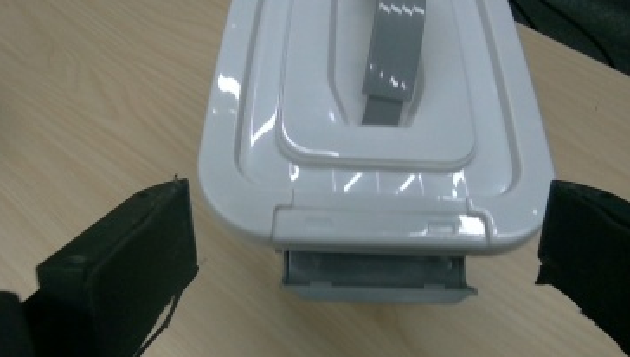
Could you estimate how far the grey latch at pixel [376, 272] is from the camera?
about 0.176 meters
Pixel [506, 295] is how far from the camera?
about 0.275 meters
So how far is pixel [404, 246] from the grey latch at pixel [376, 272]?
about 0.025 meters
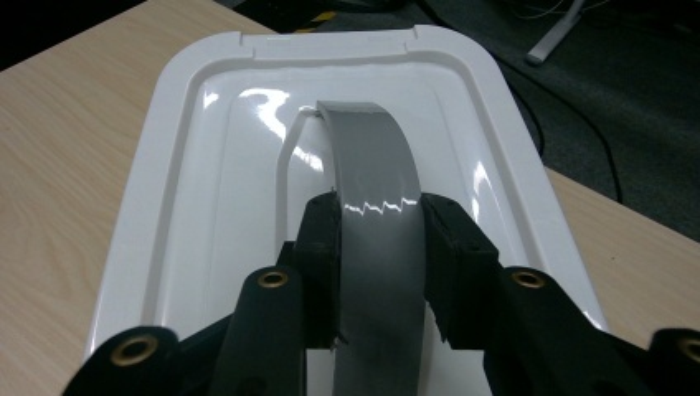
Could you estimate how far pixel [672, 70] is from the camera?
about 1.452 meters
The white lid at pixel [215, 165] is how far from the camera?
about 0.182 meters
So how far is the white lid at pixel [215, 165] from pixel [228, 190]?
about 0.017 meters
